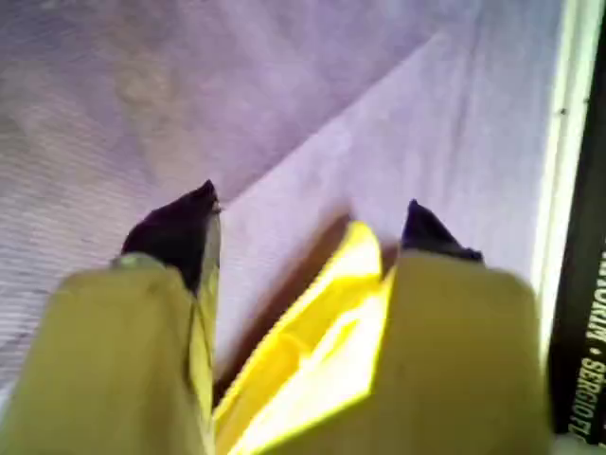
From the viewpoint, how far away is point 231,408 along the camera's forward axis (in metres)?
0.169
